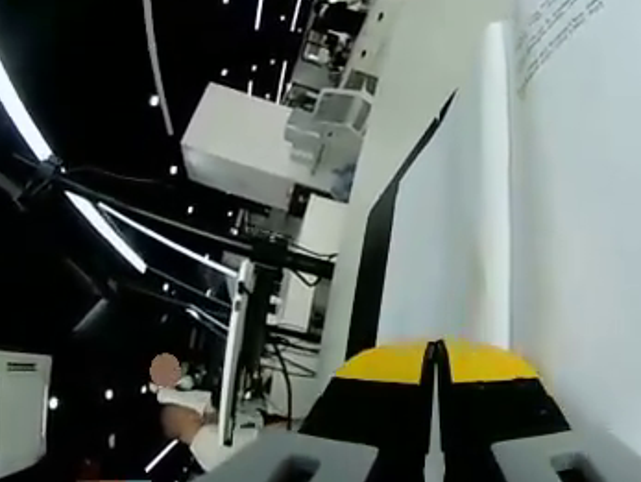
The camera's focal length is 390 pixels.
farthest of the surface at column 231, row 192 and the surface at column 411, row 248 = The surface at column 231, row 192.
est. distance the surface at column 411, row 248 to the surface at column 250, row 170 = 172.3 in.
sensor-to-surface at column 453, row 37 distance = 11.3 in.
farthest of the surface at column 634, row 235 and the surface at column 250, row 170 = The surface at column 250, row 170.
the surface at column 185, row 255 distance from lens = 21.9 in.
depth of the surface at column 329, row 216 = 81.7 in.
